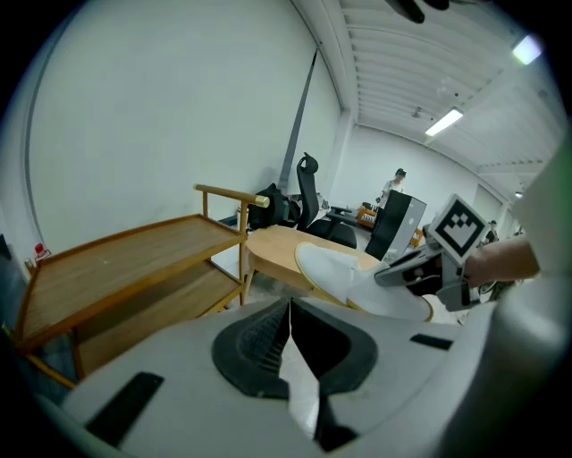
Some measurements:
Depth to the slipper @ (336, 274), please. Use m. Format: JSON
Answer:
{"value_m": 0.258}
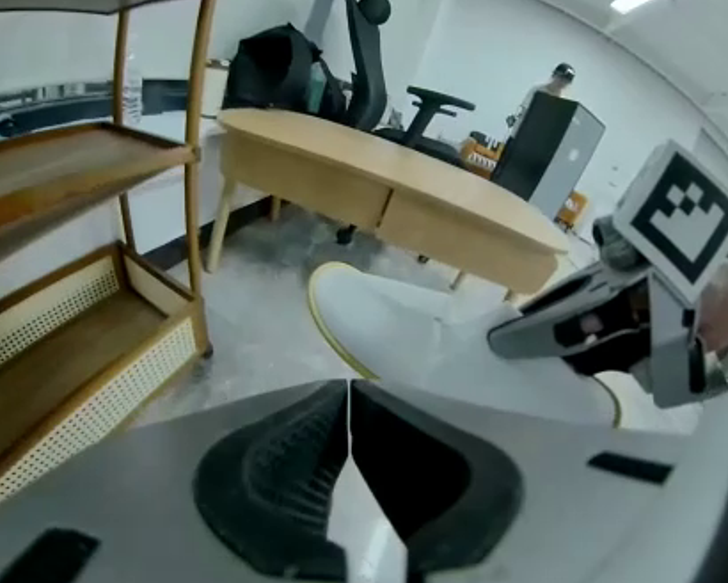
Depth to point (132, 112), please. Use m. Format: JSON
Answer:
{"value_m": 0.400}
